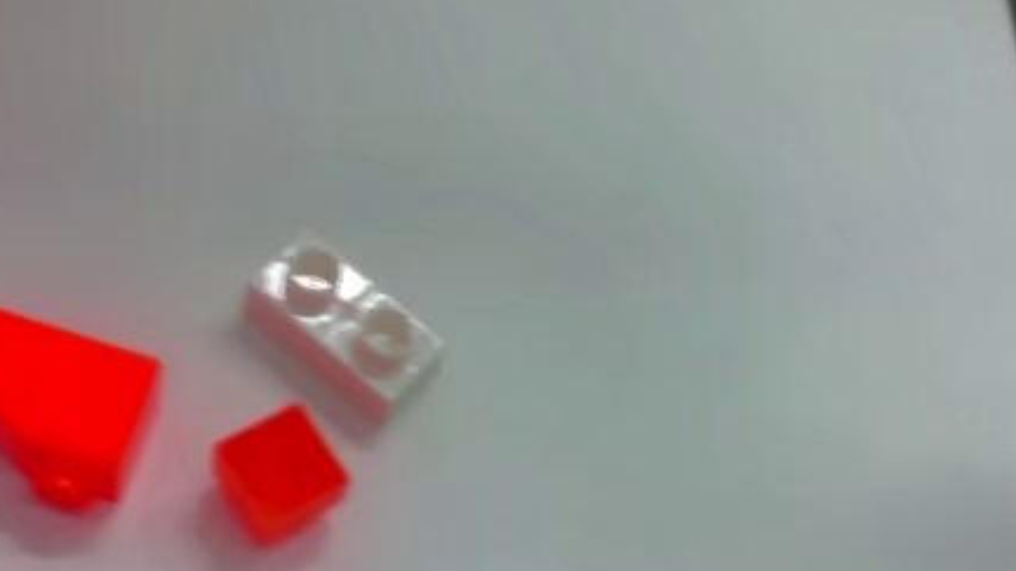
wondering how long the white brick is
Give it in inches.
Answer: ~1.2in
Report the depth value at the white brick. Give it in inches.
Answer: ~9.2in
The small red cube width? Give it in inches.
Answer: ~0.7in
